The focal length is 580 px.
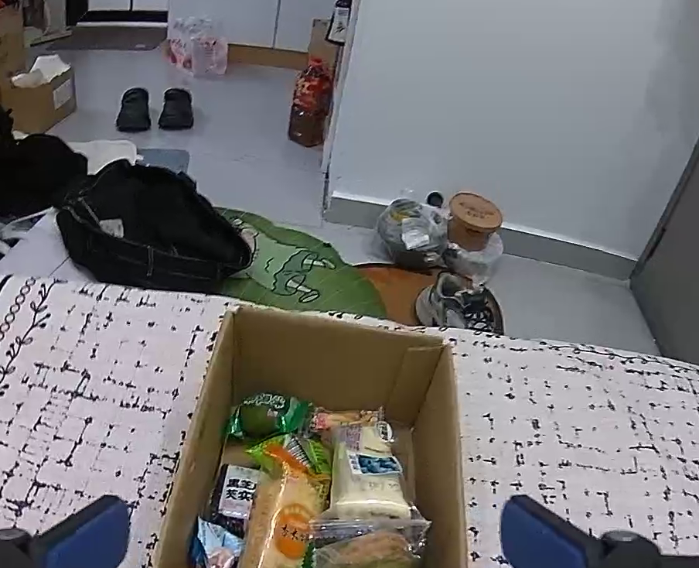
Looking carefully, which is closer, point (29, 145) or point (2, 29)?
point (29, 145)

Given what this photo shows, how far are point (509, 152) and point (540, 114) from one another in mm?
131

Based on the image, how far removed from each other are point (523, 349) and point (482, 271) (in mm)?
889

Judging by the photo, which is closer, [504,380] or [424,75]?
[504,380]

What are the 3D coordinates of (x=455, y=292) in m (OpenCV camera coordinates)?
(0.219, 0.016, 1.176)

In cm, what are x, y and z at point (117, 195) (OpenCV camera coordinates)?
(-44.3, -18.1, 104.4)

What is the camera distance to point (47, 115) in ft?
5.446

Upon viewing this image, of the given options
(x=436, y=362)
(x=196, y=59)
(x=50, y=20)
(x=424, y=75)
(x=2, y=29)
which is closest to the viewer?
(x=436, y=362)

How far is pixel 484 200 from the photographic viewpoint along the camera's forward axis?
141.1 cm

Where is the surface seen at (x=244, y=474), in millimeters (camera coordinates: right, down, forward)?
(-68, 124, 357)

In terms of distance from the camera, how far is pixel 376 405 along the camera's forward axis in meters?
0.425

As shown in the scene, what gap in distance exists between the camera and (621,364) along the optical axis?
1.774 feet

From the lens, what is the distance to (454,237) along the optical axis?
138.1cm

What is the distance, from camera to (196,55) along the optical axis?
2189 mm

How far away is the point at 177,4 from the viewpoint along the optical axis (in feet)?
7.383

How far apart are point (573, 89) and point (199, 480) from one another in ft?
4.290

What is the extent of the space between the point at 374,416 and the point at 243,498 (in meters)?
0.124

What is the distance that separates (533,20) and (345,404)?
1.128 m

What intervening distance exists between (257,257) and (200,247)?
22.3cm

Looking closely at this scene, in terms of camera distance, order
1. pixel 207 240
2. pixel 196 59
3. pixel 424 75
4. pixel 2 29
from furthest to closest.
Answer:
pixel 196 59 → pixel 2 29 → pixel 424 75 → pixel 207 240

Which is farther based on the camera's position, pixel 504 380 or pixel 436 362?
pixel 504 380

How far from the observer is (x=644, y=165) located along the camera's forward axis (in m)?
1.389

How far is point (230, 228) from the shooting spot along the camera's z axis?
48.17 inches
